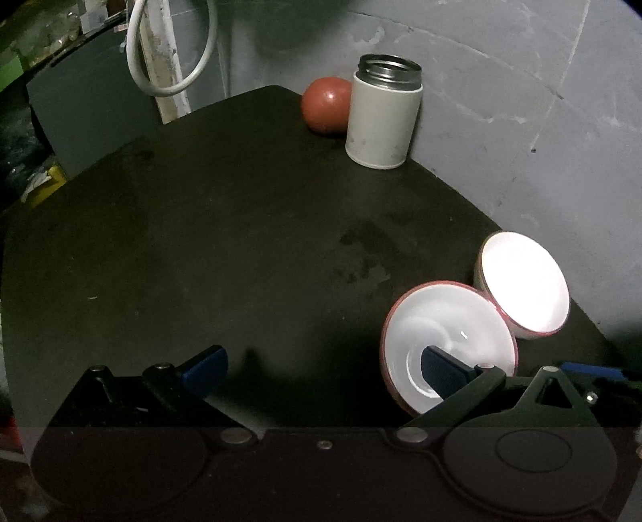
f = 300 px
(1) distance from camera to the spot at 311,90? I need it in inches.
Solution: 10.9
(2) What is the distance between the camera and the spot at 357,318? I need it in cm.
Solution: 19.8
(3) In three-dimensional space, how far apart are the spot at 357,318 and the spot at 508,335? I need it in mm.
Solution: 100
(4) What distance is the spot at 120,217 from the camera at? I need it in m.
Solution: 0.240
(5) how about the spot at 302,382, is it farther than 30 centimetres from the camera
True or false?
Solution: False
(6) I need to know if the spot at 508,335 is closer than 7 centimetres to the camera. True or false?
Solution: False
